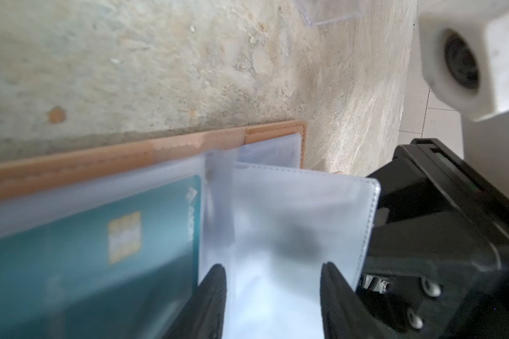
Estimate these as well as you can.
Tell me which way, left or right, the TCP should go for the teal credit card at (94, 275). Left
